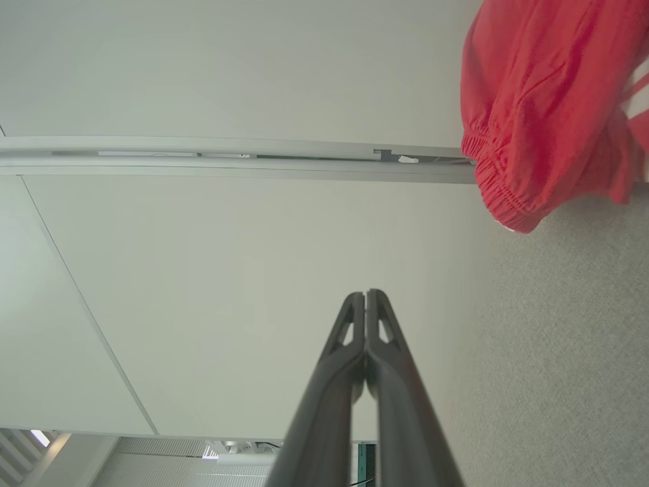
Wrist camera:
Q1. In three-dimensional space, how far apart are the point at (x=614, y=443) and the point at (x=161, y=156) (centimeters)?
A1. 80.8 centimeters

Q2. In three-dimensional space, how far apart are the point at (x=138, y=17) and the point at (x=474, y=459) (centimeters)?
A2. 83.7 centimeters

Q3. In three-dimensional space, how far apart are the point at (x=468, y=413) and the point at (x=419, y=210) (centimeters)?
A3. 42.2 centimeters

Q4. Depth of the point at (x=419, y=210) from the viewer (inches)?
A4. 27.3 inches

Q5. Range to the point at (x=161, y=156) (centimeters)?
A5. 73.1 centimeters

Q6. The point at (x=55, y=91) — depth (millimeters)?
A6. 689 millimeters

